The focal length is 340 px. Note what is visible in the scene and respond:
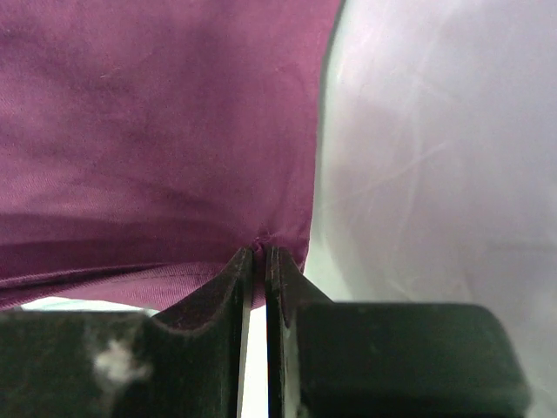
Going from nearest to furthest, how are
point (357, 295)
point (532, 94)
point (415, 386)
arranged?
point (415, 386) → point (532, 94) → point (357, 295)

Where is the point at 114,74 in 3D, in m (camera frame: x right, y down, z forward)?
(-0.078, -0.065, 0.161)

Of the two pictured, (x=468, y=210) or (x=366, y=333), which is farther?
(x=468, y=210)

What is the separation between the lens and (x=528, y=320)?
0.297ft

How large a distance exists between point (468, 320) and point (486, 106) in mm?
84

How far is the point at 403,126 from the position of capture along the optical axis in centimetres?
12.6

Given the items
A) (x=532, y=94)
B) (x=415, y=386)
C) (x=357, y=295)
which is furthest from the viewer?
(x=357, y=295)

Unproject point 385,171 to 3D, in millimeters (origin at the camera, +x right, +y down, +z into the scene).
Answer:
(43, -16, 136)

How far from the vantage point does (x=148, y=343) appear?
33mm

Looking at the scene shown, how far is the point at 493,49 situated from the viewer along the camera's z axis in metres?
0.092

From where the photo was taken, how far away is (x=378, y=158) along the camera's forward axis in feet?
0.459

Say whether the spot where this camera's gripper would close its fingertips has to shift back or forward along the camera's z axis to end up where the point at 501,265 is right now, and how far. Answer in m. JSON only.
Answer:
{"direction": "back", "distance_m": 0.053}

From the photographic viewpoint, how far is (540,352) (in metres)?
0.088

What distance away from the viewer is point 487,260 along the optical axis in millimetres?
99

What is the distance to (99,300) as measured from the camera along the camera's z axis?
17.8 cm

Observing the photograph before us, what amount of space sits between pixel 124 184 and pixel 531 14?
0.169 metres

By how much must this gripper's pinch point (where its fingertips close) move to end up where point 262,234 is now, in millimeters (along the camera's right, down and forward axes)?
(0, -5, 25)

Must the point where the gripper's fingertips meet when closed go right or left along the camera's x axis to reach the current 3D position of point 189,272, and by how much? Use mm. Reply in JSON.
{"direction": "left", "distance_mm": 37}

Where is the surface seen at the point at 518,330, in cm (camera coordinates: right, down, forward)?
(6.6, 3.2, 9.3)

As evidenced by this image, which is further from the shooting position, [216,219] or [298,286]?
[216,219]

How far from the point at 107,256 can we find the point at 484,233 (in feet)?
0.545

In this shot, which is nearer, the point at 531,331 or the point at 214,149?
the point at 531,331

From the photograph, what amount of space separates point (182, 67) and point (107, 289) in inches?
4.66

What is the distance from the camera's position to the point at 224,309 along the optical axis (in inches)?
2.97

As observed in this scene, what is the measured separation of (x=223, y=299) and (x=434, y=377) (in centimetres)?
6.1

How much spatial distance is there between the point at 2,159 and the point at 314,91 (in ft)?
0.497

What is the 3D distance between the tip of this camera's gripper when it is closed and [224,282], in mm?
53
